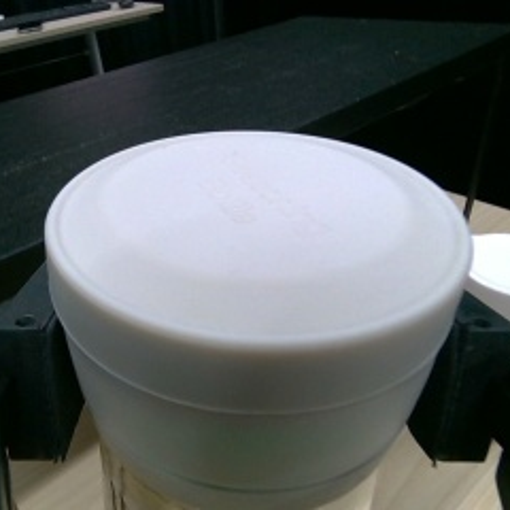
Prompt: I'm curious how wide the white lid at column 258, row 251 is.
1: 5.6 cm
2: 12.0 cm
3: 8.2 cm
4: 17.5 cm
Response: 1

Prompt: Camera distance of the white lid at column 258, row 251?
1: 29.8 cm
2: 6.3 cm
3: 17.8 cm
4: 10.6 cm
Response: 2

